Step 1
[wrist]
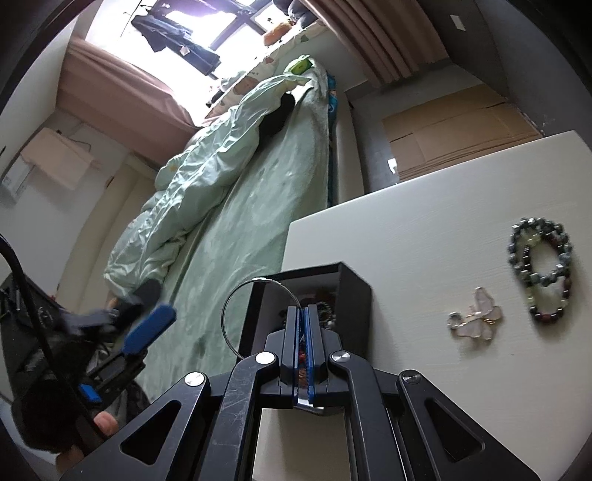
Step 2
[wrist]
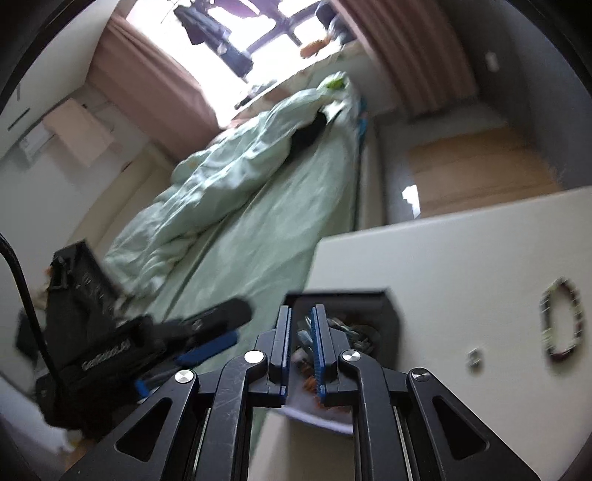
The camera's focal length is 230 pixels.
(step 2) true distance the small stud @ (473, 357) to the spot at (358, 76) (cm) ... 157
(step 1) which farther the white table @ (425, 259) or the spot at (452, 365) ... white table @ (425, 259)
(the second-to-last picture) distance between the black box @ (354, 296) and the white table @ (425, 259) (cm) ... 7
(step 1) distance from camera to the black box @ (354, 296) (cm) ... 17
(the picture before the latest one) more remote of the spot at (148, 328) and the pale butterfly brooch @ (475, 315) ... spot at (148, 328)
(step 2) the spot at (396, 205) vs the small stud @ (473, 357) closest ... small stud @ (473, 357)
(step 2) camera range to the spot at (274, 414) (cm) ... 20
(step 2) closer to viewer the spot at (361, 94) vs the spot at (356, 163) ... spot at (356, 163)
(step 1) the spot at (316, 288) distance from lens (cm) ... 22
